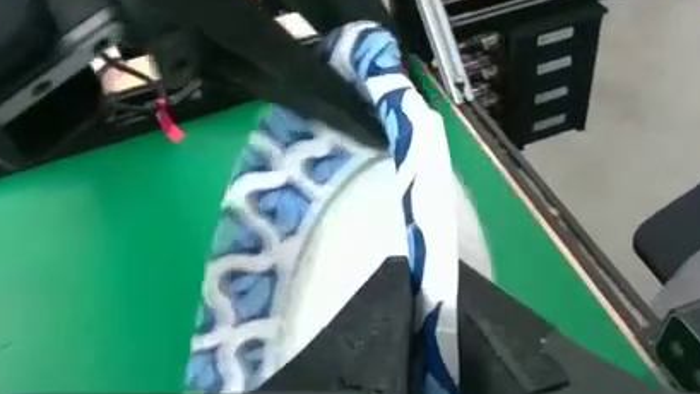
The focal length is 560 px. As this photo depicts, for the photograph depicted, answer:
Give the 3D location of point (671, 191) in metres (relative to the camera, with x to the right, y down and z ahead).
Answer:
(0.935, -0.017, 1.564)

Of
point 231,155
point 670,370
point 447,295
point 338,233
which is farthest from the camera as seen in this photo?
point 231,155

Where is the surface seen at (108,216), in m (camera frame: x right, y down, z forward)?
(-0.214, 0.017, 0.502)

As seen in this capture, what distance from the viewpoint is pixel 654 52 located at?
2.041 m

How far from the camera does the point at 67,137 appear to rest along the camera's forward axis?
0.187 m

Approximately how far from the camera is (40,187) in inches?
21.50

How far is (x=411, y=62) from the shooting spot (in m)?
0.615

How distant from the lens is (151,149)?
0.561m

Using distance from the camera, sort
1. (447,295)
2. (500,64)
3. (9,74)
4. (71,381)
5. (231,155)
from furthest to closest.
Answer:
(500,64)
(231,155)
(71,381)
(9,74)
(447,295)

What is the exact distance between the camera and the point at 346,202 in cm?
18.1

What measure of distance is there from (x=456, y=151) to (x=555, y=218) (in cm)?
11.1

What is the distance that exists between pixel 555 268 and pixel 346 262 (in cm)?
25.5

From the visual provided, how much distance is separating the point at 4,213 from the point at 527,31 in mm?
587

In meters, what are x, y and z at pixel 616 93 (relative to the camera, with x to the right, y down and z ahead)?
(0.945, -0.366, 1.907)

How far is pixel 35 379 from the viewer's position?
0.392m

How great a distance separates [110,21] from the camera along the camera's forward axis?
0.506ft

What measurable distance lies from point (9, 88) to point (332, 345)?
0.405 ft

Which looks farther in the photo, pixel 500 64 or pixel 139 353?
pixel 500 64

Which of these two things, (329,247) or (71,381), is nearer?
(329,247)

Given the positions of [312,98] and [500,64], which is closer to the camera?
[312,98]

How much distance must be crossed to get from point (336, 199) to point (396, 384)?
0.124 m

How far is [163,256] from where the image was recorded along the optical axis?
17.95 inches

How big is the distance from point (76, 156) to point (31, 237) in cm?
10.7
